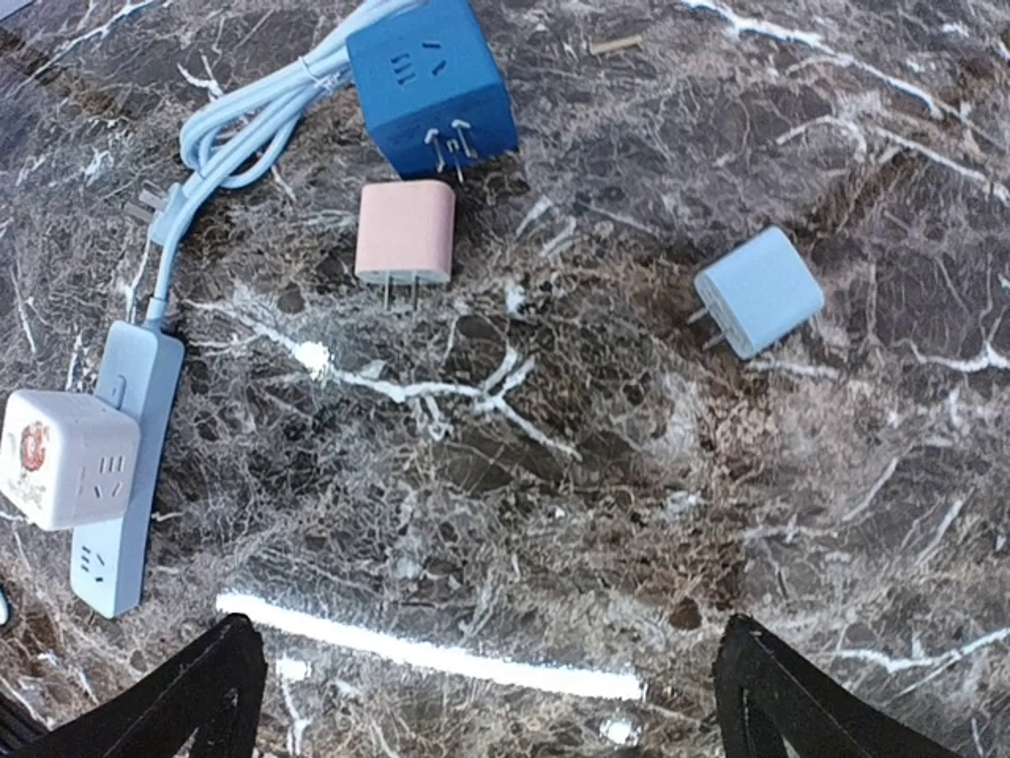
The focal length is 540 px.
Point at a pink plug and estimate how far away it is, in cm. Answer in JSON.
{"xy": [404, 225], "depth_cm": 22.9}
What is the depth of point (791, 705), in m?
0.065
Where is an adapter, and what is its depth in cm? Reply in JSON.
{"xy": [436, 106], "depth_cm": 19.8}
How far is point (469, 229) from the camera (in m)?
0.252
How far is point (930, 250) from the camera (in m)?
0.214
